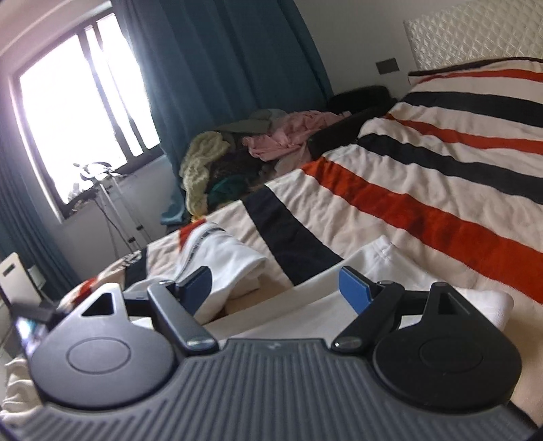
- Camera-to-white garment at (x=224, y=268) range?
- 39.9 cm
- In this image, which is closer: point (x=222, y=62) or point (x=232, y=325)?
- point (x=232, y=325)
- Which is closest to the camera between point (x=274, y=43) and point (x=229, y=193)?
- point (x=229, y=193)
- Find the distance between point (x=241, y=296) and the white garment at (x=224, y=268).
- 5.5 cm
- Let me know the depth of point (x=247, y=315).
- 32.4 cm
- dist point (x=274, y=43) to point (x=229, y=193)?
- 129.1 cm
